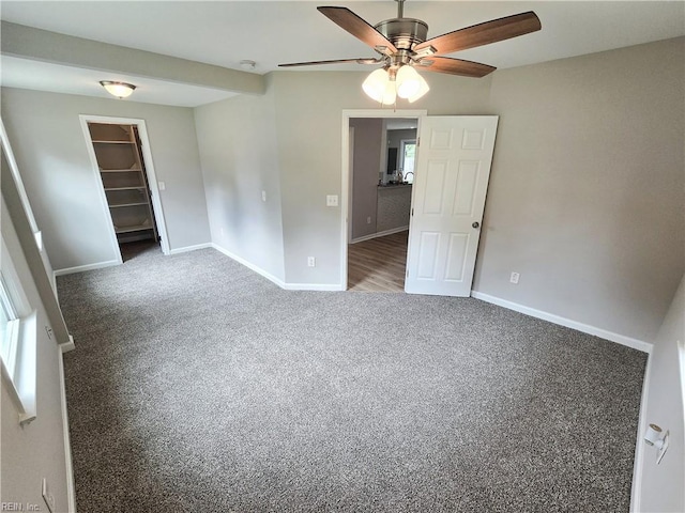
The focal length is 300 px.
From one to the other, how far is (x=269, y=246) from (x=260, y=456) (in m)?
2.56

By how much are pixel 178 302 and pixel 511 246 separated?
3.63 m

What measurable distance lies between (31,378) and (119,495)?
2.32 feet

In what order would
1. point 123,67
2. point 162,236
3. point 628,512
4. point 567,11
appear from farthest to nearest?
point 162,236 → point 123,67 → point 567,11 → point 628,512

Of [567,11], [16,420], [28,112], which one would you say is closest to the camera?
[16,420]

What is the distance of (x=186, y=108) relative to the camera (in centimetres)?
454

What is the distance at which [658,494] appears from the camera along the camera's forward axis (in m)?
1.16

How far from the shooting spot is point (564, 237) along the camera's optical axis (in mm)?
2738

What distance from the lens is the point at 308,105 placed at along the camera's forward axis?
3.02 metres

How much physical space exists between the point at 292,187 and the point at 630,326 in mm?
3389

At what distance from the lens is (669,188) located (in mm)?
2197

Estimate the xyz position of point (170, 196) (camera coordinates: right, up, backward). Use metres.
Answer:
(-2.70, 0.95, -4.68)

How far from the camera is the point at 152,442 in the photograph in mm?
1722

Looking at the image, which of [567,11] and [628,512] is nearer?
[628,512]

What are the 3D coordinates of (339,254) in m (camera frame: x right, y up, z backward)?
(-0.03, 0.02, -3.53)

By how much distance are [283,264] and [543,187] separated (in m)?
2.83

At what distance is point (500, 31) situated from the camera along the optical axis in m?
1.19

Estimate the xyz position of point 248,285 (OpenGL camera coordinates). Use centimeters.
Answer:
(-119, -37, -378)

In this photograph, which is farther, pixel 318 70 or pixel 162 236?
pixel 162 236

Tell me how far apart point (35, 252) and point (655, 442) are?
3854 millimetres

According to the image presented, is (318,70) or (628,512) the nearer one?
(628,512)

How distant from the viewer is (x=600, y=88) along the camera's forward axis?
2.32 m

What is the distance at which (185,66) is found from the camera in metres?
2.56
